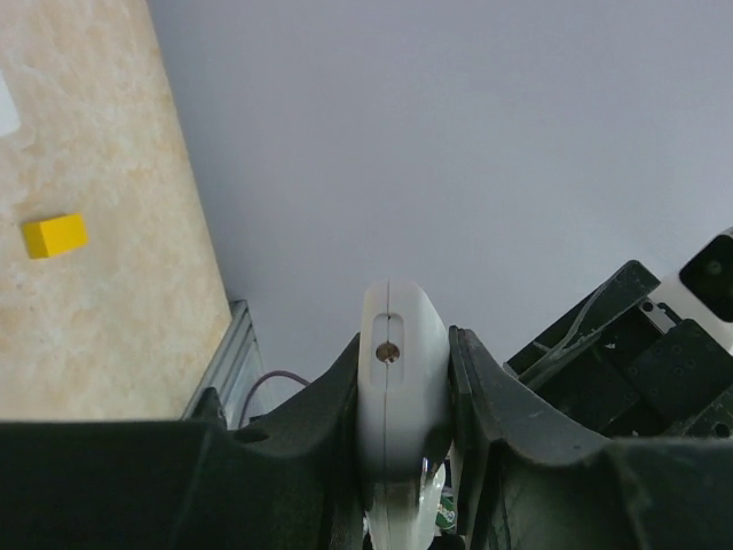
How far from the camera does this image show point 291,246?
2.593ft

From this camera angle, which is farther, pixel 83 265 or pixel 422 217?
pixel 422 217

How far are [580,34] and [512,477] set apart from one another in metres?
0.748

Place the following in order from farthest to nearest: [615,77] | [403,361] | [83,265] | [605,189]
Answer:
[605,189], [615,77], [83,265], [403,361]

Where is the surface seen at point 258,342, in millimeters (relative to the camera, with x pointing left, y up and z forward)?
(181, -114, 863)

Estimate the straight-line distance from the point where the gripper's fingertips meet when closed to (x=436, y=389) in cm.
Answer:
4.2

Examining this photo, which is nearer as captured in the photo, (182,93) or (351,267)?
(182,93)

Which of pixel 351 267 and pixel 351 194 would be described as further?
pixel 351 267

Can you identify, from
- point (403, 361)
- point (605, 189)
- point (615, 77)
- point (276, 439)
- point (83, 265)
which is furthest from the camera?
point (605, 189)

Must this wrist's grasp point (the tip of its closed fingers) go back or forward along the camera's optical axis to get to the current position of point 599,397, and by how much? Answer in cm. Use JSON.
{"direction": "forward", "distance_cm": 9.9}

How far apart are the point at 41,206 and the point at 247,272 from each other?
429mm

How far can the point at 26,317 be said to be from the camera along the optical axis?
35.8 cm

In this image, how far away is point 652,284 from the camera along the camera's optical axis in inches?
10.54

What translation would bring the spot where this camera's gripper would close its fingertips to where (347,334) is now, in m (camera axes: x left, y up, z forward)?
(0.046, -0.081, 0.705)

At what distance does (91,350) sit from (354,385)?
38.9cm

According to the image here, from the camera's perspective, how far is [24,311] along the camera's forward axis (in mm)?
357

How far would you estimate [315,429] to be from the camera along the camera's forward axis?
8.0 centimetres

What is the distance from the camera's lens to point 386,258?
0.796 m

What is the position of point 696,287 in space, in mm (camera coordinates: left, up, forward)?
(-191, -7, 267)

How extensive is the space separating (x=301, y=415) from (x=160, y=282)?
51.5 cm

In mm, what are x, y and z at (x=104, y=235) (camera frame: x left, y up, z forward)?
(231, 35, 463)

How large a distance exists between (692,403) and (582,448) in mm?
212

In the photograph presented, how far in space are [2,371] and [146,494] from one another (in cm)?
37.1

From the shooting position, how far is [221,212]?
767 millimetres

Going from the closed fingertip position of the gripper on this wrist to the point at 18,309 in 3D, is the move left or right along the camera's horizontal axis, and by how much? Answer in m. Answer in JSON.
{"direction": "left", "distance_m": 0.245}

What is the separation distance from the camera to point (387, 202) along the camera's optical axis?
759 millimetres

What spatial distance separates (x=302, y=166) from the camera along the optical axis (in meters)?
0.739
